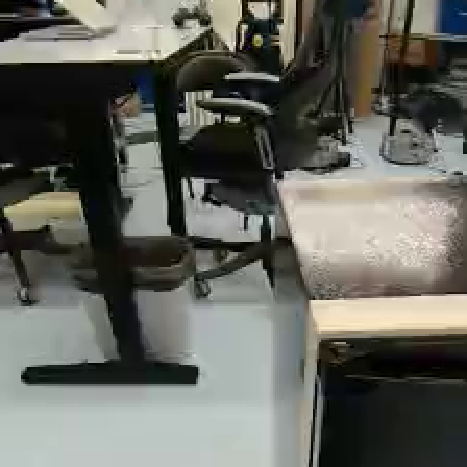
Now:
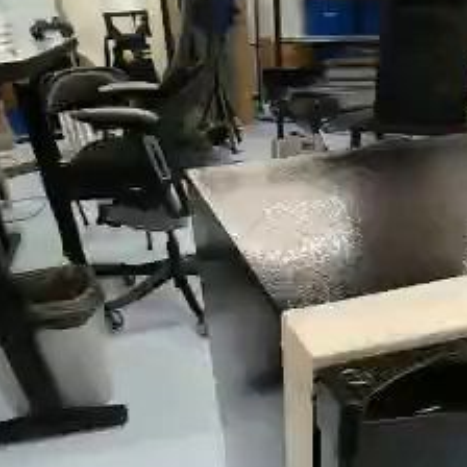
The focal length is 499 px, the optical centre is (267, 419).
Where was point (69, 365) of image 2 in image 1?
[157, 324]
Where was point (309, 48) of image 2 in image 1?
[438, 46]
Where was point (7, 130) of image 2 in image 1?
[137, 100]
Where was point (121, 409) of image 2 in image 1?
[195, 369]
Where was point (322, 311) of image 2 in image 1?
[338, 304]
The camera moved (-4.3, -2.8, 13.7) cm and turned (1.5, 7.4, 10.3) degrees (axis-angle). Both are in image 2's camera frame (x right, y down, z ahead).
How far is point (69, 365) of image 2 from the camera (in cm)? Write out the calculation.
In image 1: (157, 324)
Lens distortion: small
With the camera's turn undone = (157, 324) rotated by (-1.5, -7.4, -10.3) degrees = (73, 362)
Shift in x = 73 - 69 = 4 px, too small to triangulate
Depth ≈ 131.6 cm
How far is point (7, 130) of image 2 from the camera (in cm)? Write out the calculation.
In image 1: (137, 100)
Lens distortion: small
With the camera's turn undone = (137, 100) rotated by (-1.5, -7.4, -10.3) degrees = (11, 138)
Shift in y = 138 - 130 = 8 px, too small to triangulate
Depth ≈ 409.7 cm
